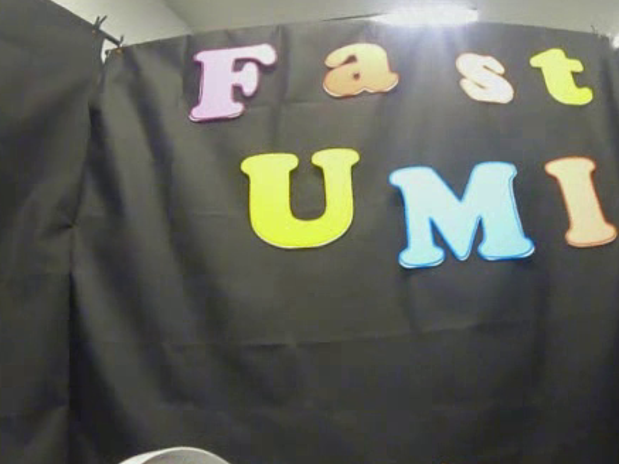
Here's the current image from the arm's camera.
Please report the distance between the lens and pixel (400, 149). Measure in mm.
1343
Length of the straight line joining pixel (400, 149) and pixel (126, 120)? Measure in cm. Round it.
89
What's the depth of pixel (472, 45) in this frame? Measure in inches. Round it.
60
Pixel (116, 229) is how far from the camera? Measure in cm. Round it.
127
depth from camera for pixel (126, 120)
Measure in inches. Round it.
56
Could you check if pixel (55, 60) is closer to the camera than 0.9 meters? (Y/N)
N.
